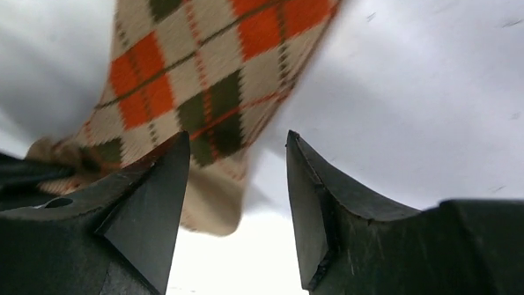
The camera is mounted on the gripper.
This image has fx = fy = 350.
What is the depth gap between the gripper fingertips and the tan argyle sock at pixel (213,44), along the approach direction only, in metres? -> The tan argyle sock at pixel (213,44) is 0.022m ahead.
Work out how far left or right the tan argyle sock at pixel (213,44) is from the claw. Report lengths in metres. -> Roughly 0.009m left.
